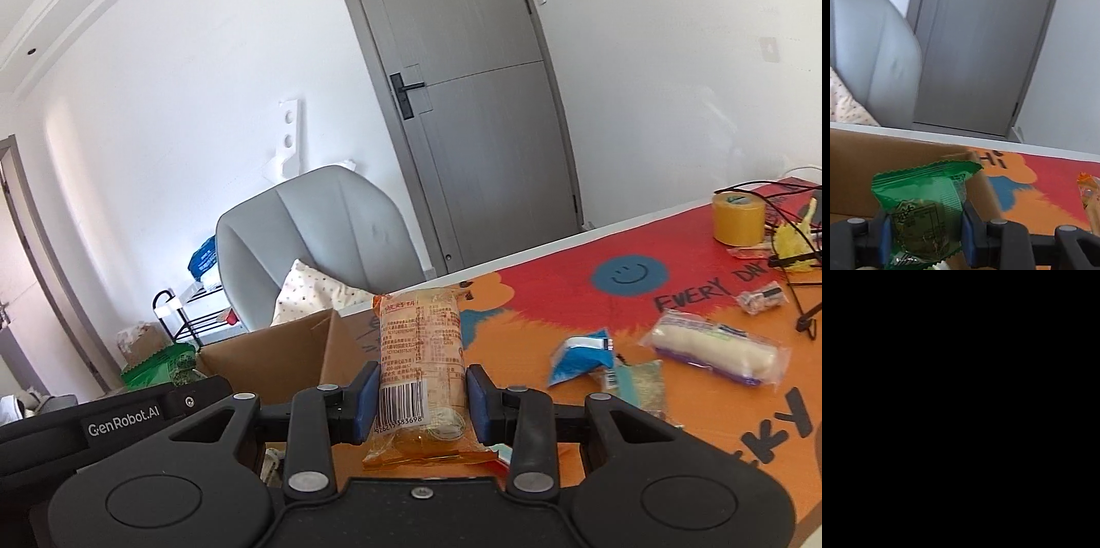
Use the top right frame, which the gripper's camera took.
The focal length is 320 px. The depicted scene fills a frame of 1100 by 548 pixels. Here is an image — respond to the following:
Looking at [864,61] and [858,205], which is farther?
[864,61]

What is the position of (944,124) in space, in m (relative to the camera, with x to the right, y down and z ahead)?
(-0.141, -0.070, 2.129)

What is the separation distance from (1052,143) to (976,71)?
0.67 meters

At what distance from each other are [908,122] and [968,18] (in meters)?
1.09

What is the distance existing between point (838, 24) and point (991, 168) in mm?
600

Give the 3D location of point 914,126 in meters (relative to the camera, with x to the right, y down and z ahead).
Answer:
(-0.327, -0.060, 2.060)

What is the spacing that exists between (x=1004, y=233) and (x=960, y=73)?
1.92 m

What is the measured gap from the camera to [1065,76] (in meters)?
1.66

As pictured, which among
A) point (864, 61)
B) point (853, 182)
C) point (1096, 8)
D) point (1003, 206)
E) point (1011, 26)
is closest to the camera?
point (853, 182)

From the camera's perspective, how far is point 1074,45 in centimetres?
160.4

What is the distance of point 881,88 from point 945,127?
4.155 ft

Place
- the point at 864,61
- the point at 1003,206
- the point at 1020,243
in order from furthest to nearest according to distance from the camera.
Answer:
1. the point at 864,61
2. the point at 1003,206
3. the point at 1020,243

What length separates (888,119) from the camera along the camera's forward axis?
0.91 meters

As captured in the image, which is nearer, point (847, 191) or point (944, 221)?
point (944, 221)

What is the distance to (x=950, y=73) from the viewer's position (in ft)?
6.41

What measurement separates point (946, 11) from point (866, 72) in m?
1.06

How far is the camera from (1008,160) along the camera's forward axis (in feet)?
1.67

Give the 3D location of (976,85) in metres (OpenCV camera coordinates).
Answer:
(0.075, -0.319, 2.032)

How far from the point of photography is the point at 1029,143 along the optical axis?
1972mm

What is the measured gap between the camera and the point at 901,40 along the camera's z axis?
2.807 feet

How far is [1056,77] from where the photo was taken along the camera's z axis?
1.76 meters

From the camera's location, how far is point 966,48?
6.202 feet

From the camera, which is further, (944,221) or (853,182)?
(853,182)
